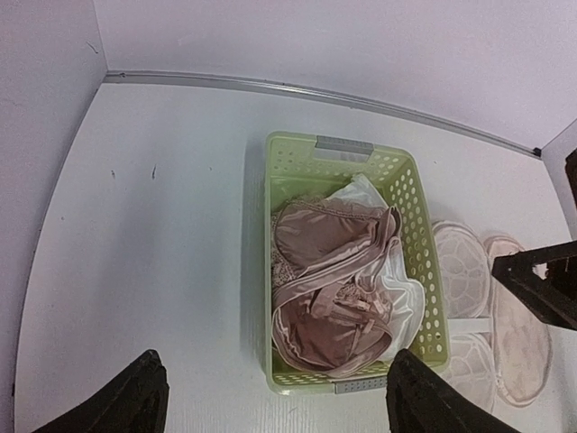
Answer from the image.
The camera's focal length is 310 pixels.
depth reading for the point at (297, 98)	525 mm
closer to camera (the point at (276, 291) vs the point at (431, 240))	the point at (276, 291)
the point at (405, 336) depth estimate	322 mm
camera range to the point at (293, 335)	303 mm
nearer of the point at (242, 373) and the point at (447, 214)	the point at (242, 373)
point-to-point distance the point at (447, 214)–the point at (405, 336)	252 mm
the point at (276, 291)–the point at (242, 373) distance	117 mm
